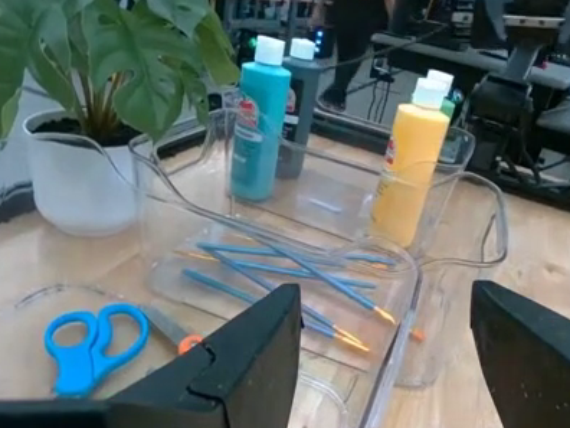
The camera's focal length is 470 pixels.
What is the depth value of the spot at <125, 342>? Reply in plain English.
The spot at <125, 342> has a depth from the camera of 30.5 centimeters.
What's the z-distance of the spot at <5, 68> from the camera? Reply in plain English.
The range from the camera to the spot at <5, 68> is 28.2 centimeters.
What's the range from the camera to the spot at <111, 255>? Reply in plain English.
The distance from the camera to the spot at <111, 255> is 38.9 centimeters.
How far back from the lens is the spot at <300, 195>? Reply in plain English.
The spot at <300, 195> has a depth from the camera of 54.6 centimeters.
quick q: the spot at <228, 169> under 20 centimeters from the cam?
no
In this picture, how far from the camera is the spot at <94, 67>? Reply in plain English.
Looking through the camera, the spot at <94, 67> is about 27.3 centimeters away.
Could you tell me how far apart the spot at <111, 255> and the spot at <5, 68> really are? Reply in plain English.
The spot at <111, 255> and the spot at <5, 68> sit about 15.9 centimeters from each other.
Tell me how far into the scene the spot at <487, 177> sits, measured from the camera. Reply in plain English.
The distance from the camera to the spot at <487, 177> is 69.0 centimeters.
